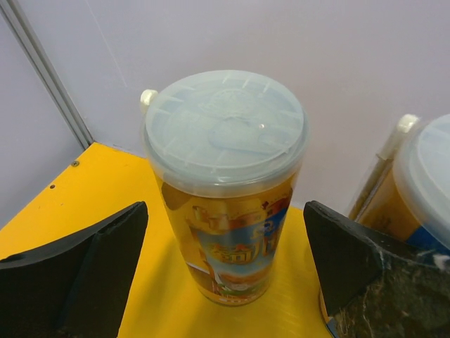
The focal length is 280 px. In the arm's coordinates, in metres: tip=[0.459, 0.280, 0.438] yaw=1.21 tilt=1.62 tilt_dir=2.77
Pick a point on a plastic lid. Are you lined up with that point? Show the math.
Plastic lid: at (226, 132)
Where the gripper would land if lowered straight down: (226, 206)
Error right in the image ≈ 0.002 m
Error up in the image ≈ -0.012 m (measured in the arm's xy plane; from this camera angle, the point appears above the landing spot)
Image right, in the arm's axes = (cos(yaw), sin(yaw)) = (cos(1.21), sin(1.21)) = (0.353, 0.936)
Image up, in the arm's axes = (-sin(yaw), cos(yaw)) = (-0.936, 0.353)
Move = error right × image right + error up × image up = 0.002 × (0.353, 0.936) + (-0.012) × (-0.936, 0.353) = (0.012, -0.002) m
Goal = tip + move = (0.459, 0.280) + (0.012, -0.002) = (0.471, 0.278) m
Length of the move = √(0.012² + (-0.002)²) = 0.012 m
Lined up (within 0.02 m)? 0.012 < 0.02, so yes
